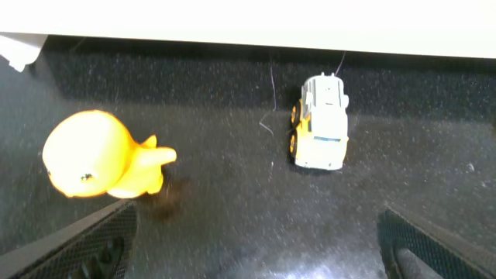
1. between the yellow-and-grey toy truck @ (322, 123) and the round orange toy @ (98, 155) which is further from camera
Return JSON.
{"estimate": "yellow-and-grey toy truck"}
